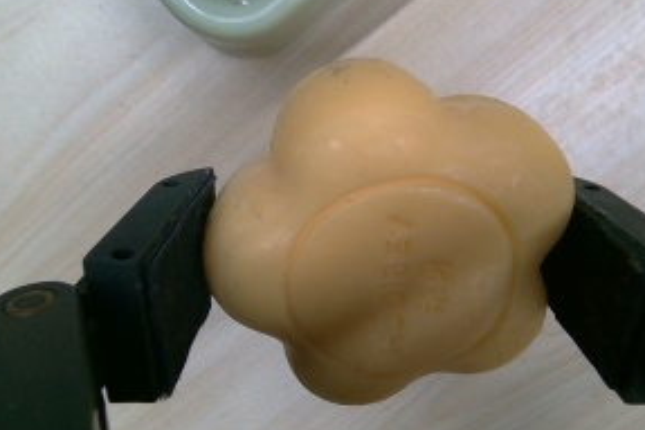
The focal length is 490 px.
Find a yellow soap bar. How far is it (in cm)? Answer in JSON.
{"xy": [385, 228], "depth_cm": 7.5}
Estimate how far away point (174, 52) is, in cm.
15.0
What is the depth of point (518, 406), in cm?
18.1
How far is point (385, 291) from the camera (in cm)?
7.9
